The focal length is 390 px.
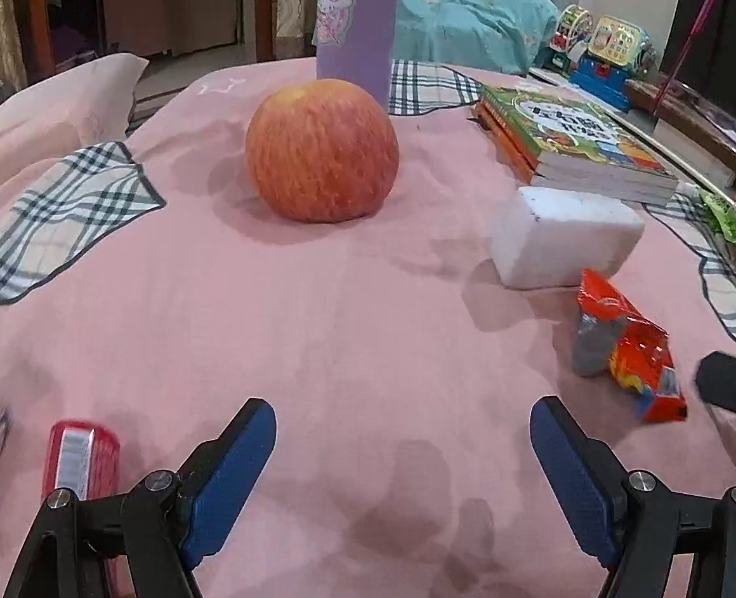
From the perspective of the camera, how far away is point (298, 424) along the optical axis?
0.15 meters

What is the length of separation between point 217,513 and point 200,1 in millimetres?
3768

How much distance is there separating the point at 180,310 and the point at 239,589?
0.13 meters

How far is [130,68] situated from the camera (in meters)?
1.30

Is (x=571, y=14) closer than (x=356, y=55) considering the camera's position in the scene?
No

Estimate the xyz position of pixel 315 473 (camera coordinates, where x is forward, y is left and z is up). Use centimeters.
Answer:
(13.4, 2.0, -6.4)

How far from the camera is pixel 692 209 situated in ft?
0.92

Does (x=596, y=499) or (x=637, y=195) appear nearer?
(x=596, y=499)

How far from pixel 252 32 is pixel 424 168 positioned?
3.34 meters

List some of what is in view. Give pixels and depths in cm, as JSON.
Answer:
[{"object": "red tube", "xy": [82, 459], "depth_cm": 10.3}, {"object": "purple bottle", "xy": [358, 9], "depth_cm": 23.0}, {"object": "apple", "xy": [323, 155], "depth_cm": 19.7}, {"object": "white block", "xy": [565, 244], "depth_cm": 17.7}]

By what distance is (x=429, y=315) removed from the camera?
0.609ft

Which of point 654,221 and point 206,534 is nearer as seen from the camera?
point 206,534

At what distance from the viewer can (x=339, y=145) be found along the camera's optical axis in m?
0.20

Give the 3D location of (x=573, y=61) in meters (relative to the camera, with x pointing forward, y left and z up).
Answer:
(1.201, -0.806, 0.960)

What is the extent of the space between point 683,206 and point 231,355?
39.9 cm

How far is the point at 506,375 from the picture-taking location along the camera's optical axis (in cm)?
16.4

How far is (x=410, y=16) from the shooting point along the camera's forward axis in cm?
121.5

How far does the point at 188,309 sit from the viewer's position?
0.18 meters
